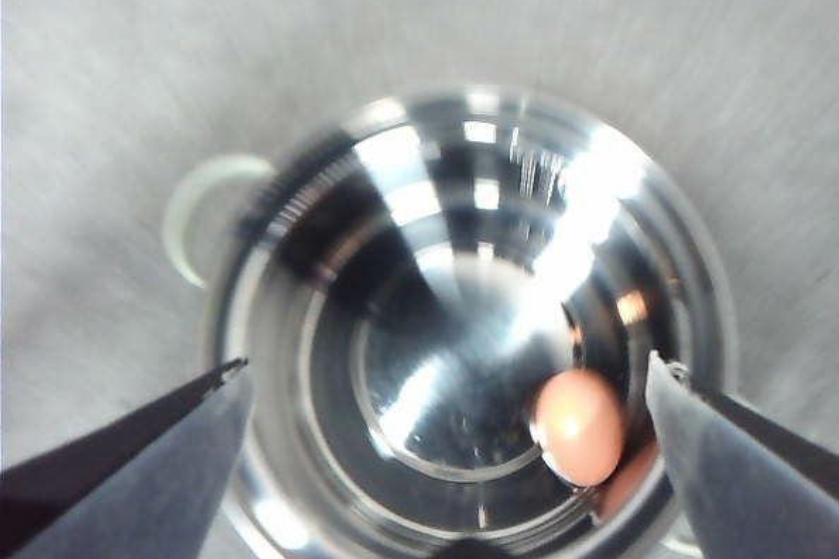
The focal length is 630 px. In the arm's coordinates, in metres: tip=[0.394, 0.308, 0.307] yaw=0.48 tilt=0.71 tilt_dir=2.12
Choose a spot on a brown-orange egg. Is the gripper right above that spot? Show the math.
Brown-orange egg: pixel (579, 428)
Where the gripper would land: (480, 439)
Error right in the image ≈ 0.049 m
Error up in the image ≈ 0.003 m
Image right, in the arm's axes = (cos(yaw), sin(yaw)) = (cos(0.48), sin(0.48)) = (0.887, 0.462)
Image up, in the arm's axes = (-sin(yaw), cos(yaw)) = (-0.462, 0.887)
Move = error right × image right + error up × image up = 0.049 × (0.887, 0.462) + 0.003 × (-0.462, 0.887) = (0.042, 0.025) m
New position = tip + move = (0.394, 0.308) + (0.042, 0.025) = (0.436, 0.333) m
Distance to move = √(0.042² + 0.025²) = 0.049 m
Lined up (within 0.02 m)? 0.049 ≥ 0.02, so no
